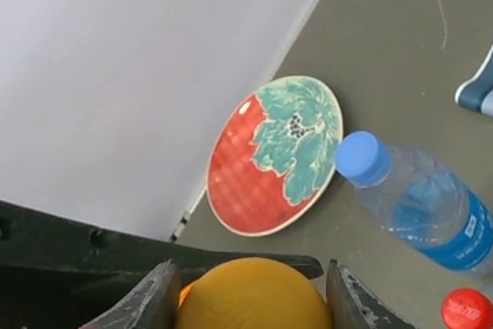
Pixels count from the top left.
### Assuming grippers parked at each side edge of the image and the closer one picks things up, will the left gripper pick up the blue cap near (363,155)?
(1) yes
(2) no
(2) no

### Which way does the red cap near (468,313) travel if it's shoved outward, away from the photo's middle, right or left?
(1) left
(2) right
(2) right

### When the red cap near (468,313) is pulled away from the blue cap near (363,155), which side of the red cap near (468,313) goes first, left or right?
(1) right
(2) left
(1) right

